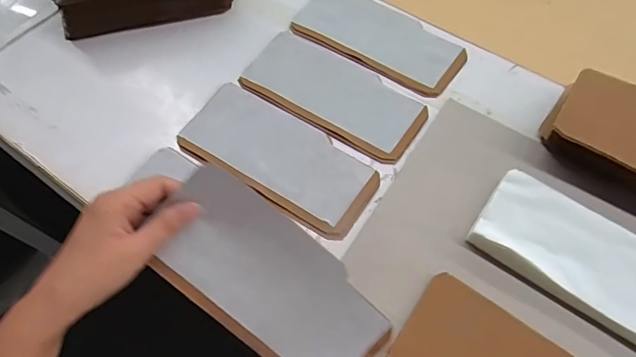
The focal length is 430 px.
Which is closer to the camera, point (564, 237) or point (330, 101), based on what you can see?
point (564, 237)

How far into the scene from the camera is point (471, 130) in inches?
19.74

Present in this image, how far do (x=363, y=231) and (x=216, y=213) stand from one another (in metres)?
0.165

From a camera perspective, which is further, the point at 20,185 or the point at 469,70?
the point at 20,185

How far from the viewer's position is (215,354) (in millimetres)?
523

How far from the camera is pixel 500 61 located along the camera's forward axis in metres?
0.550

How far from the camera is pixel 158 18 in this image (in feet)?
1.939

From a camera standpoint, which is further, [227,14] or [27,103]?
[227,14]

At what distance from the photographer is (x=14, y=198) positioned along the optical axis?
1.276m

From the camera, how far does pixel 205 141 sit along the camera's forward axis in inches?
19.61

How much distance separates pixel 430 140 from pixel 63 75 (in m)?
0.465

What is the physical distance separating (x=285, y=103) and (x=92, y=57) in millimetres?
272

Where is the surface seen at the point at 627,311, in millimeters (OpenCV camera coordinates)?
(281, 121, 389)

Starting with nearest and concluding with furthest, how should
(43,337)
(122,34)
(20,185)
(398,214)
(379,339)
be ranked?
1. (43,337)
2. (379,339)
3. (398,214)
4. (122,34)
5. (20,185)

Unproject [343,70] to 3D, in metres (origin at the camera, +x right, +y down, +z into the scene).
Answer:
(0.033, -0.137, 0.547)

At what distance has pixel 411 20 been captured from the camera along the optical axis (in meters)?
0.577

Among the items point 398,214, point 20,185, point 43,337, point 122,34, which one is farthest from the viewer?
point 20,185

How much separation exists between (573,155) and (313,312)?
1.099ft

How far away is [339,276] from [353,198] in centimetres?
11.4

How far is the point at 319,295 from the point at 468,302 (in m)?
0.156

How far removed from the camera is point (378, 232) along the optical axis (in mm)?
446

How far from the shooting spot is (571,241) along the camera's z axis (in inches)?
16.52

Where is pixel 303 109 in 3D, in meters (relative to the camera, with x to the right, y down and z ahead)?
(-0.017, -0.085, 0.524)
